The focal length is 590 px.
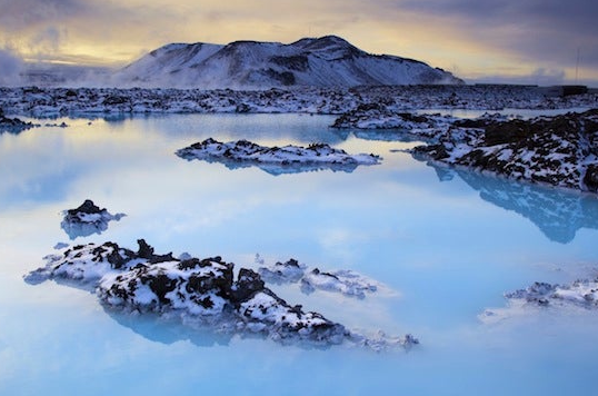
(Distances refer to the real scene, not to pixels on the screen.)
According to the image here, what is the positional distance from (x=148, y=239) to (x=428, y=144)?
1787 cm

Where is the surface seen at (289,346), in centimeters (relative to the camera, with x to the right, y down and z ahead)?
(-9, 145, 570)

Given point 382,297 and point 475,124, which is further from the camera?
point 475,124

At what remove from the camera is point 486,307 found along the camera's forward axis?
677cm

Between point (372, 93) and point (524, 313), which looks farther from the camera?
point (372, 93)

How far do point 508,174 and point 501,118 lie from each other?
19637 mm

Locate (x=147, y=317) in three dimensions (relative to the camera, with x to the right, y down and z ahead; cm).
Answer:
(-166, 130, 633)

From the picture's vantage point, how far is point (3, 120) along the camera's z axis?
3015cm

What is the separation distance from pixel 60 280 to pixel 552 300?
19.7ft

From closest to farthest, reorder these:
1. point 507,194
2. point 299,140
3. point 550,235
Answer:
1. point 550,235
2. point 507,194
3. point 299,140

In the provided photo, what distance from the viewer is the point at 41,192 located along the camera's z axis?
12859mm

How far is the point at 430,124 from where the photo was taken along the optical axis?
3226 cm

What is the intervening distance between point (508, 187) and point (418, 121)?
1823cm

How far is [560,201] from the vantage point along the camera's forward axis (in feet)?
43.8

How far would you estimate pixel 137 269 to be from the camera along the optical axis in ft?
22.8

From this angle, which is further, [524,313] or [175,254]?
[175,254]

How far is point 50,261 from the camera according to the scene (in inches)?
309

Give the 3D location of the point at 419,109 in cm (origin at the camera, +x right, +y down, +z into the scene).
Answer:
(1014, -743, 4965)

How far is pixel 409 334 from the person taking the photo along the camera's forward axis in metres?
5.88

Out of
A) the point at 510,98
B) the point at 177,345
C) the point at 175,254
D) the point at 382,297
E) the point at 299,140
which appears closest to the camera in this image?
the point at 177,345

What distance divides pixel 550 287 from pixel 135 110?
38.2 m

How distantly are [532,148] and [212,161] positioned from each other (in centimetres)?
940

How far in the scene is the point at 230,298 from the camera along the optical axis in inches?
259
